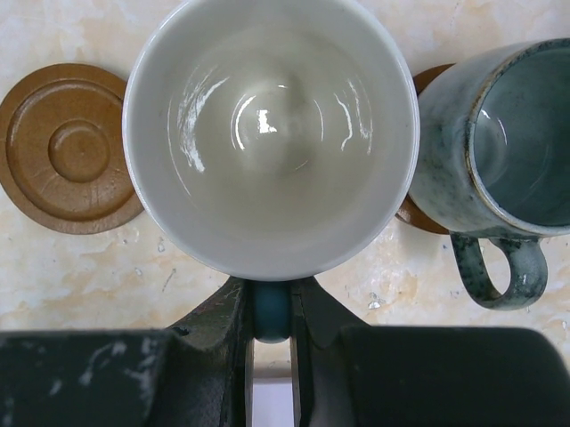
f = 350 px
How far is the bare wooden coaster located at [71, 160] away from the grey-green mug located at [500, 141] in millimetres? Number only.
276
Guess how far the bare wooden coaster located at [71, 160] is from the lens. In millimetres, please. Number only.
228
What distance separates the spot at [247, 34] from the camera in millimetres? Number only.
118
Does the spot at [303, 393] lie beyond 30 mm of the camera? Reply YES or NO.
YES
i need the depth for the grey-green mug located at [500, 141]
In millimetres, please. Number only.
217
For this image, determine the depth of the spot at [297, 311]. In millimetres, please. Number only.
90
Pick the farther one: the spot at [538, 248] or the spot at [2, 136].
spot at [2, 136]
